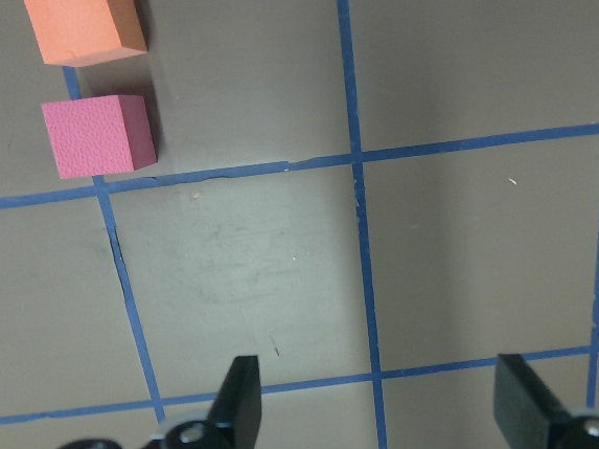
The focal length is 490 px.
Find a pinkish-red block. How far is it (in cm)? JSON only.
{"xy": [98, 135], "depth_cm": 38.4}
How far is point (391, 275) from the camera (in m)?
0.496
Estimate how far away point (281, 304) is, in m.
0.501
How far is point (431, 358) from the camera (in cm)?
52.8
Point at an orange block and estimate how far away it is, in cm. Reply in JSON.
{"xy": [77, 31], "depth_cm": 36.1}
